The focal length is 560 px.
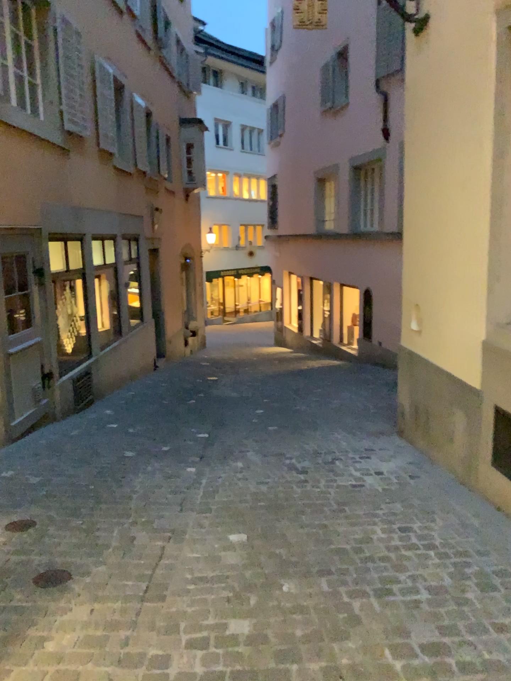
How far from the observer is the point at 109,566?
9.40 feet

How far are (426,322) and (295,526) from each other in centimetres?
213

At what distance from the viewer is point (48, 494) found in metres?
3.88

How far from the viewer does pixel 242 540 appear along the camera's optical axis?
10.3 feet

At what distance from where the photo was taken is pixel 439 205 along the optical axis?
4.19m

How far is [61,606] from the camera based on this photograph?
2.49 metres

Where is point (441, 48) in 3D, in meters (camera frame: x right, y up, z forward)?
(1.33, 2.03, 3.99)

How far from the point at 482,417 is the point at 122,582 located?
234 centimetres

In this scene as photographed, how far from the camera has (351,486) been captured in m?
3.91

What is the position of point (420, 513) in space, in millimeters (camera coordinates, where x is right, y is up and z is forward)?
(1004, -1091, 3395)

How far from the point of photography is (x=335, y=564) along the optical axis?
2799mm

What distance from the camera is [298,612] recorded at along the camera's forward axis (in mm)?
2381

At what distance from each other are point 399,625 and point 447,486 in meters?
1.75

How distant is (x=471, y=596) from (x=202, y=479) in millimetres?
2207

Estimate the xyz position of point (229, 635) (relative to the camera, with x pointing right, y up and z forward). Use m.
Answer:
(-0.10, -1.20, 2.23)

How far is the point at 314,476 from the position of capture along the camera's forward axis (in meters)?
4.17

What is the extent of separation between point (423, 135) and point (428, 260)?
0.99m
